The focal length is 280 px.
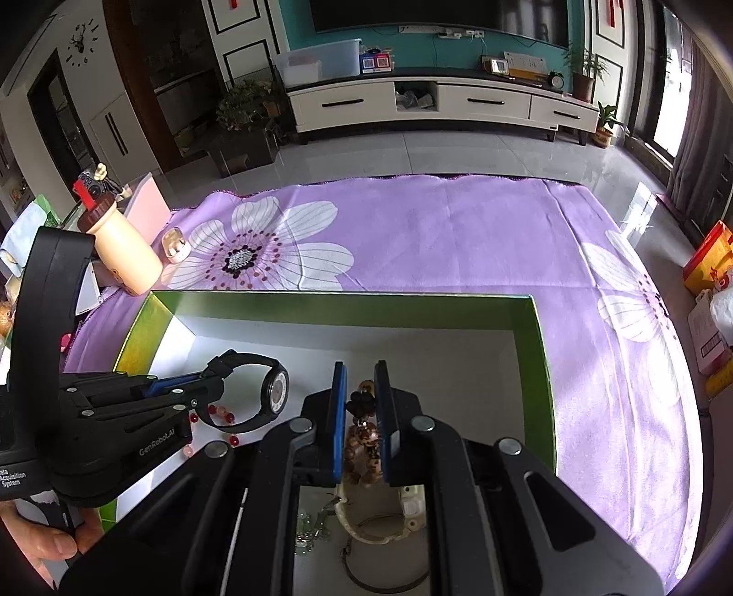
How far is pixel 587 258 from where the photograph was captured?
0.239m

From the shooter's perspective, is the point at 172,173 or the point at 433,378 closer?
the point at 433,378

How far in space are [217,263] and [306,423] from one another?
0.294m

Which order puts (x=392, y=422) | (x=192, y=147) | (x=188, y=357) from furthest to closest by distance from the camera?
(x=192, y=147) > (x=188, y=357) > (x=392, y=422)

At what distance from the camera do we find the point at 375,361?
0.682 feet

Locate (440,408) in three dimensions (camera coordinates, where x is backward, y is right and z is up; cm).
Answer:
(-17.9, 5.4, -7.6)

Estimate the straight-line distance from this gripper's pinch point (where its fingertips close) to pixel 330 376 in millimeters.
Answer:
82

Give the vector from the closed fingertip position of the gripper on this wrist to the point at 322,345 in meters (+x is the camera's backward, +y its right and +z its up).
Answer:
(-0.084, -0.031, 0.000)

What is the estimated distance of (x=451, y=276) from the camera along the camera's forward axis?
251mm

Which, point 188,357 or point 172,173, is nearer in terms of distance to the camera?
point 188,357

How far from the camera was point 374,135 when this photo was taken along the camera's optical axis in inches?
60.33

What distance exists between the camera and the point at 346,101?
133.2 centimetres

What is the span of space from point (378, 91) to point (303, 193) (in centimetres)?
137.5

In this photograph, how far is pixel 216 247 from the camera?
1.084 ft

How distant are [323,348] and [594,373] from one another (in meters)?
0.229

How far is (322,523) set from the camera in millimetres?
139

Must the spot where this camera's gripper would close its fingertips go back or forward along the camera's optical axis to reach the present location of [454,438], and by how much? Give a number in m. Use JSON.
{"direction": "back", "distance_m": 0.062}

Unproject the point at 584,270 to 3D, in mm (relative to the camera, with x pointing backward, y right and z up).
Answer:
(-230, 236, 29)

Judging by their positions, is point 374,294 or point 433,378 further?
point 433,378

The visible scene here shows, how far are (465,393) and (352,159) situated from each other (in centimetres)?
144.0

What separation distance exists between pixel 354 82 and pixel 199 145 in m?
1.878

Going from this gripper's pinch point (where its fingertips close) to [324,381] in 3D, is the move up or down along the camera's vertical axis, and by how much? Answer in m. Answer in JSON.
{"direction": "down", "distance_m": 0.025}

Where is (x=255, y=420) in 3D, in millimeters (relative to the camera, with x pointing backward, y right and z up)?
(-165, -70, -80)

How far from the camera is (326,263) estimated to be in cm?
28.1

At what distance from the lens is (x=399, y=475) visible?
0.203 ft

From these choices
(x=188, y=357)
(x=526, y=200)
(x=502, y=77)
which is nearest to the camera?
(x=188, y=357)

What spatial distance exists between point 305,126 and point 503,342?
172.8 cm
